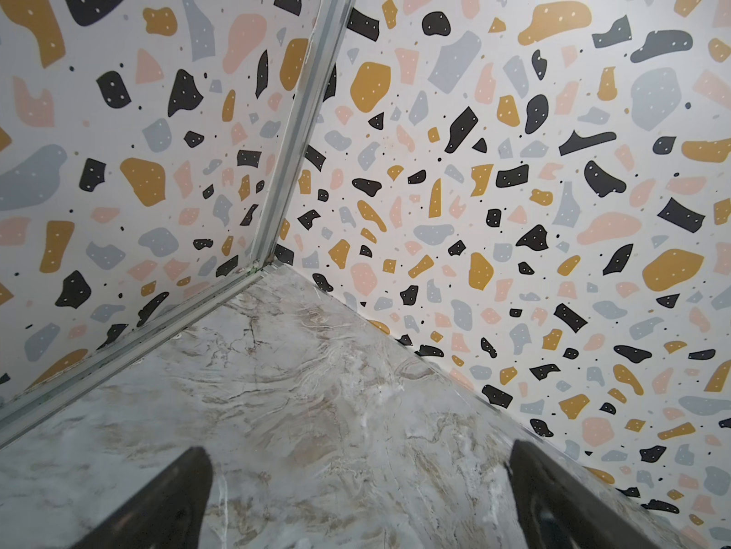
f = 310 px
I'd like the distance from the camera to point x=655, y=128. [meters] 0.400 m
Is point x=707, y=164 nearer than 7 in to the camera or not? no
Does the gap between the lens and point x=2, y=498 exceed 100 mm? yes
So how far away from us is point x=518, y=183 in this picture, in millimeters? 463 mm
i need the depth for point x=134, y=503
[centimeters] 6.8 cm
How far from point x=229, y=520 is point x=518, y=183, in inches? 20.5 in
